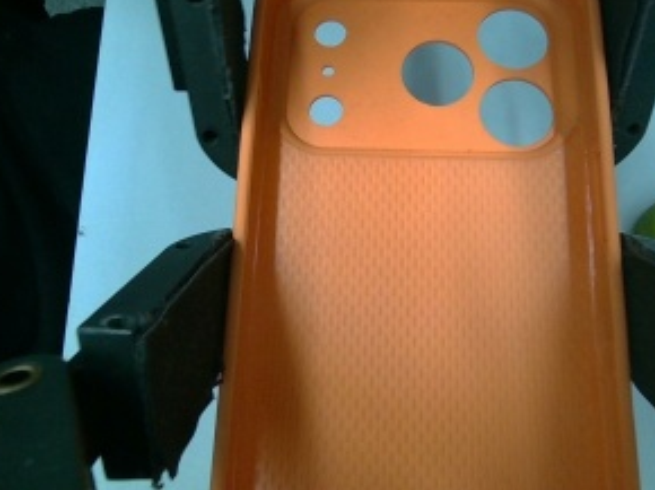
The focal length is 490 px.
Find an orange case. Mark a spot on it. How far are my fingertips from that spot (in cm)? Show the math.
Where the fingertips would meet: pixel (411, 259), depth ≈ 11.2 cm
Orange case: pixel (428, 373), depth ≈ 8.8 cm
Forward = object depth - fingertip depth = 8.8 - 11.2 = -2.4 cm
Right of the fingertips ≈ 0.1 cm
Down from the fingertips ≈ 1.9 cm
Total distance = √(forward² + right² + down²) = √((-2.4)² + 0.1² + 1.9²) = 3.1 cm
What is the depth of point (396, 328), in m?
0.090
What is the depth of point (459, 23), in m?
0.104
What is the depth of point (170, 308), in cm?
6.5
